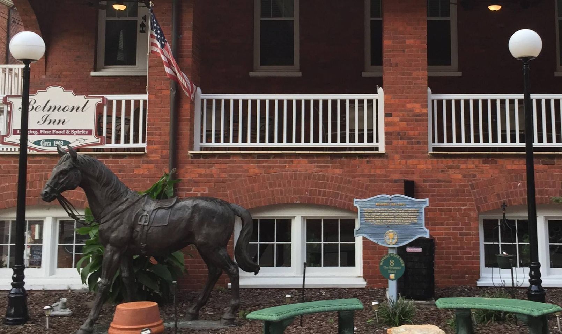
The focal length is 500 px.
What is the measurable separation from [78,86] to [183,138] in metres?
3.81

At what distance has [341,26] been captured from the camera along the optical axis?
10883 millimetres

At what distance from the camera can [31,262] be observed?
27.9 feet

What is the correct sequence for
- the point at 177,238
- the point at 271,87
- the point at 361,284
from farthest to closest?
the point at 271,87
the point at 361,284
the point at 177,238

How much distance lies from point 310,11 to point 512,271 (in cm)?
671

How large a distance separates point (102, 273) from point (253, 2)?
23.5 feet

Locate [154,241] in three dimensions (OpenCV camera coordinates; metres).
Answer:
(-1.53, 0.89, 6.06)

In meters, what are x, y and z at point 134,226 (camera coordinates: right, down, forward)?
(-1.76, 0.72, 6.04)

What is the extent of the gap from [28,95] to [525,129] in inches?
259

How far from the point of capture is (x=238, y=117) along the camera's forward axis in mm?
10102

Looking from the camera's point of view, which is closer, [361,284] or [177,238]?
[177,238]

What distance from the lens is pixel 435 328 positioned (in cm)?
513

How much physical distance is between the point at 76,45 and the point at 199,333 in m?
7.50

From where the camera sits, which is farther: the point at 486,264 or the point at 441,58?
the point at 441,58

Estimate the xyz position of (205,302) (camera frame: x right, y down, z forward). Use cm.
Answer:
(-96, 173, 641)

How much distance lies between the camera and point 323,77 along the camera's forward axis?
1087 cm

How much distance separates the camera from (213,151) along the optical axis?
27.2 ft

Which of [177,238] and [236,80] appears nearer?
[177,238]

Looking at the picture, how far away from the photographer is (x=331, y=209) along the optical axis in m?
8.27

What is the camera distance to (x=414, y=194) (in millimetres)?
8125

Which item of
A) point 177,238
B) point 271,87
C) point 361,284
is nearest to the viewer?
point 177,238

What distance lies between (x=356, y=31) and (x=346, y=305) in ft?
23.5

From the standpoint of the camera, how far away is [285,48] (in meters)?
11.1
